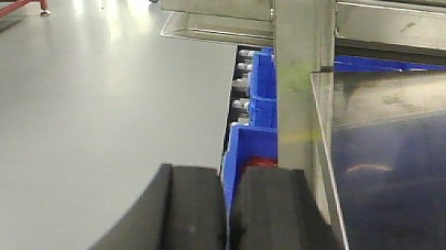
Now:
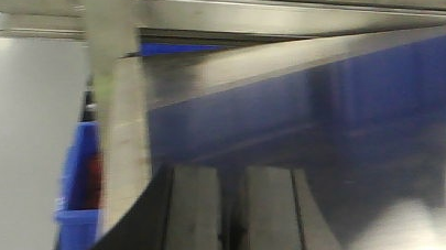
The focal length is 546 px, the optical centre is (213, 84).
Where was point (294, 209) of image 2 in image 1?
on the gripper
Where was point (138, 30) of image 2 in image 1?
[334, 40]
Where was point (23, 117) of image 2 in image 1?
[163, 103]
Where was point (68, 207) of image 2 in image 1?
hidden
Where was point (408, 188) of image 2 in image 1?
out of view
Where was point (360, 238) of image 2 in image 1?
out of view
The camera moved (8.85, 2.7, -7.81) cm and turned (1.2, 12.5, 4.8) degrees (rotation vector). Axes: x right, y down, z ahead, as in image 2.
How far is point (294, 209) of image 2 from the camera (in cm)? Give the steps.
In image 1: it moves with the camera, so can't triangulate
Depth ≈ 9.8 cm
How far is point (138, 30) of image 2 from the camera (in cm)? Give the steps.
In image 1: (334, 40)
Lens distortion: small
Corrected for the turn = (334, 40) rotated by (-1.2, -12.5, -4.8) degrees = (209, 48)
Parallax in x = 209 - 138 = 71 px
Pixels from centre = 209 - 213 = -4 px
Depth = (focal length × move right - pixels from centre × move ahead) / parallax = (546 × 8.85 - (-4) × (-7.81)) / 71 = (4832.1 - 31.24) / 71 = 4800.86 / 71 = 67.6 cm
